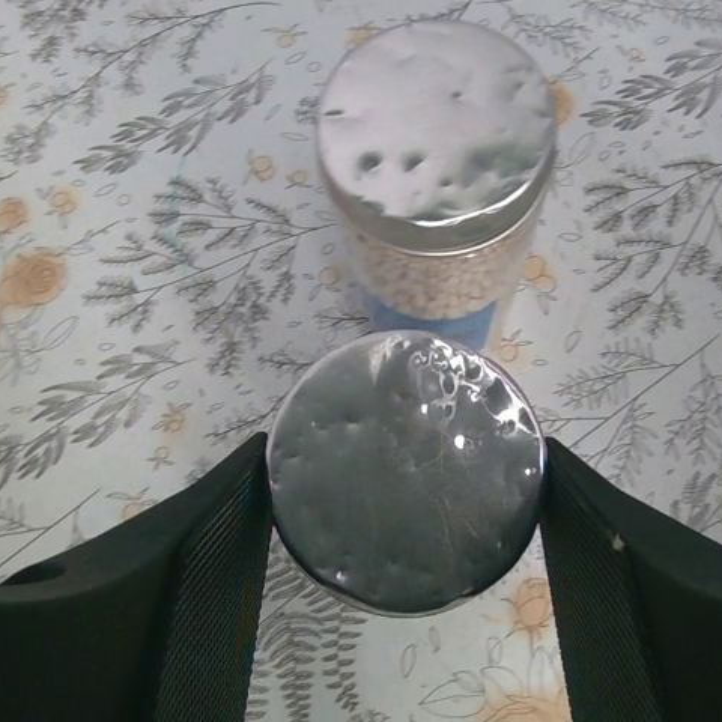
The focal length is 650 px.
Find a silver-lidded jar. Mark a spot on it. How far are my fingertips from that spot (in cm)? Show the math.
Where the fingertips would meet: at (410, 449), depth ~ 14.9 cm
Silver-lidded jar: at (436, 104), depth ~ 15.0 cm
Forward = object depth - fingertip depth = 15.0 - 14.9 = 0.1 cm
Right of the fingertips ~ 0.6 cm
Down from the fingertips ~ -8.0 cm
Total distance = sqrt(forward**2 + right**2 + down**2) = sqrt(0.1**2 + 0.6**2 + (-8.0)**2) = 8.0 cm
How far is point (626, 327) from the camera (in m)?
0.291
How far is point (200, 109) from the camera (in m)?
0.326
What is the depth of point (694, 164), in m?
0.311
